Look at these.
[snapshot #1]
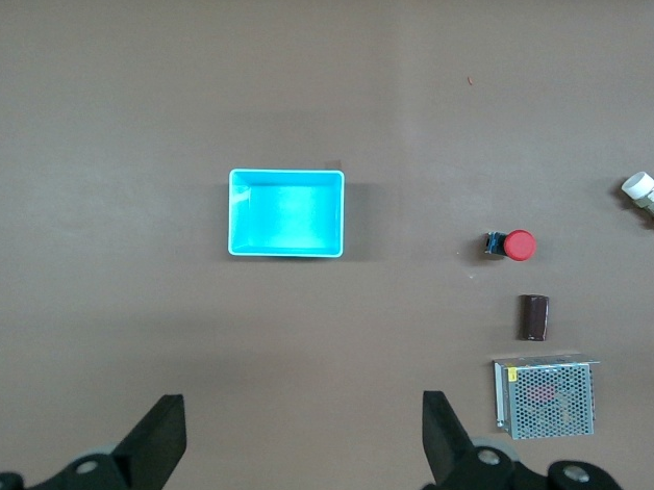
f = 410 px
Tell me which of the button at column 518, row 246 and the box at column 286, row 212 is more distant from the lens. Given the button at column 518, row 246 and the box at column 286, row 212, the farther one from the lens is the box.
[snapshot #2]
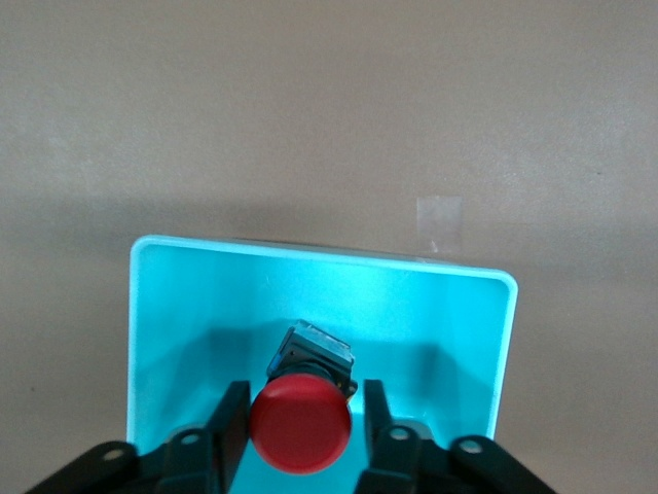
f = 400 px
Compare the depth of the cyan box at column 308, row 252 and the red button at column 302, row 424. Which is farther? Checking the cyan box at column 308, row 252 against the red button at column 302, row 424, the farther from the camera turns out to be the cyan box.
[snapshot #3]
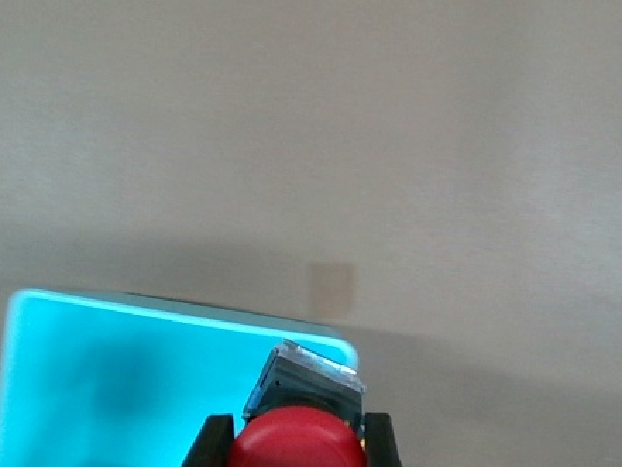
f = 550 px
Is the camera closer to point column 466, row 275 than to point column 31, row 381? No
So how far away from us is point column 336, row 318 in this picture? The distance from the camera to point column 336, row 318 is 29.3 centimeters.
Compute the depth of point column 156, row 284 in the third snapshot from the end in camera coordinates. Relative to the camera, point column 156, row 284 in the third snapshot from the end sits at a depth of 58.4 centimeters.
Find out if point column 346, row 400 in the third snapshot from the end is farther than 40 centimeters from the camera Yes
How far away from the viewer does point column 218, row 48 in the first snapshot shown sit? The camera is separated from point column 218, row 48 in the first snapshot shown by 56.9 centimeters.
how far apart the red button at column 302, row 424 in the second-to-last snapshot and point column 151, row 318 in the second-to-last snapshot The vector from the red button at column 302, row 424 in the second-to-last snapshot to point column 151, row 318 in the second-to-last snapshot has a length of 7.4 centimeters.
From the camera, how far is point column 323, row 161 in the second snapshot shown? Point column 323, row 161 in the second snapshot shown has a depth from the camera of 21.0 centimeters.
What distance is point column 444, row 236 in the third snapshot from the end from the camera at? Along the camera's viewing axis, point column 444, row 236 in the third snapshot from the end is 56.7 centimeters out.
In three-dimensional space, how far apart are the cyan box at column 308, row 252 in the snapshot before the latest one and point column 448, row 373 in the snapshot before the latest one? The real-world distance between the cyan box at column 308, row 252 in the snapshot before the latest one and point column 448, row 373 in the snapshot before the latest one is approximately 10.0 centimeters.
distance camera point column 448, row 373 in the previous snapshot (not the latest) The camera sees point column 448, row 373 in the previous snapshot (not the latest) at a depth of 21.0 centimeters.
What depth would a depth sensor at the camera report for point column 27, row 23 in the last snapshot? Along the camera's viewing axis, point column 27, row 23 in the last snapshot is 30.2 centimeters out.
